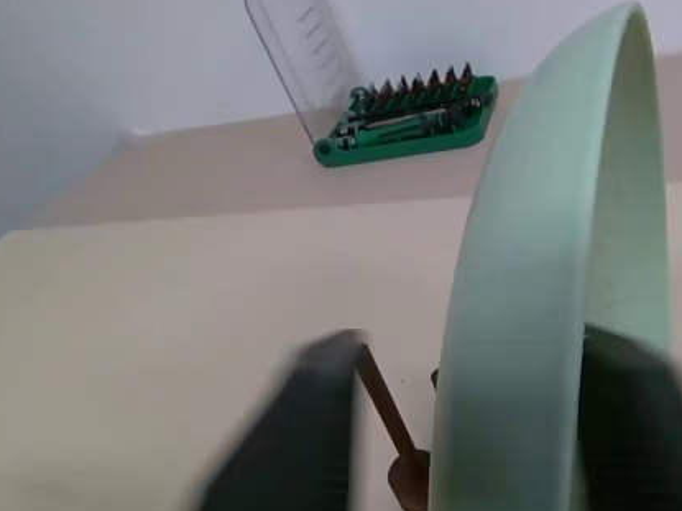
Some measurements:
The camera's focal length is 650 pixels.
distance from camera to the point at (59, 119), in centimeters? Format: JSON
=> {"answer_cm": 90.1}
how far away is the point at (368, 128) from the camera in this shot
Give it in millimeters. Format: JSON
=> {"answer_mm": 586}
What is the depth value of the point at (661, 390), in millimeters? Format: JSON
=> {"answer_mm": 71}
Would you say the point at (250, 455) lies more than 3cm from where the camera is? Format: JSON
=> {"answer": true}
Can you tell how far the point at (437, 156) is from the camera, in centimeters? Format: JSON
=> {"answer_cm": 54.3}
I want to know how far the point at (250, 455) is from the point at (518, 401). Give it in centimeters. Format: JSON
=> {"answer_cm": 3.0}
